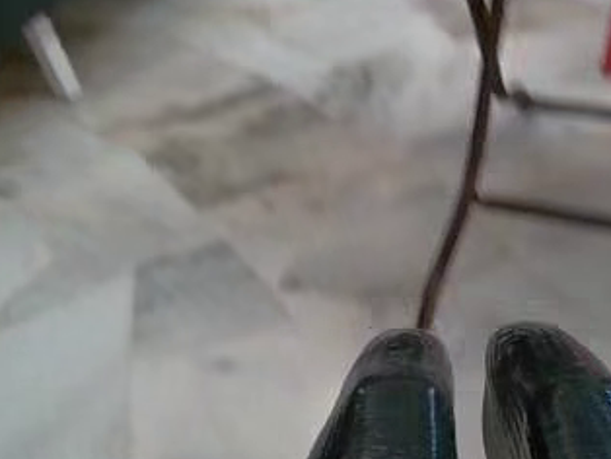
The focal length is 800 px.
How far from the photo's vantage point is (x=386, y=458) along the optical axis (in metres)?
0.06

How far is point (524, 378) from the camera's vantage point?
76 mm

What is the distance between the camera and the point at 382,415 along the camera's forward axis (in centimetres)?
7.0

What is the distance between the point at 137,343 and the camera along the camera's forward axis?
1.14 metres

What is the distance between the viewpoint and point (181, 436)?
100.1cm

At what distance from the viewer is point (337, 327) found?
108.1 centimetres

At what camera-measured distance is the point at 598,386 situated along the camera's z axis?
0.07m
